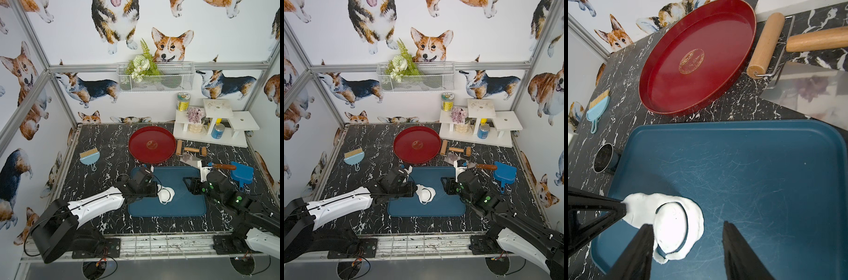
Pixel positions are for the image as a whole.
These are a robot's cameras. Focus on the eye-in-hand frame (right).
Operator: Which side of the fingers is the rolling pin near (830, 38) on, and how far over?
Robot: 19.2 cm to the right
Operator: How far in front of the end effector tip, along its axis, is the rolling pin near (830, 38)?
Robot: 18.8 cm
